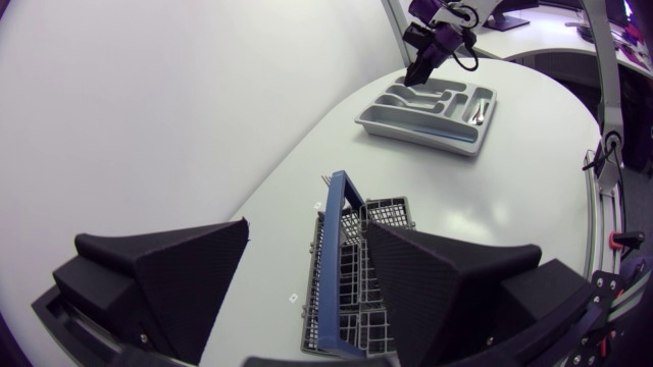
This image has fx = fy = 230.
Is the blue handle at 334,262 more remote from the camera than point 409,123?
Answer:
No.
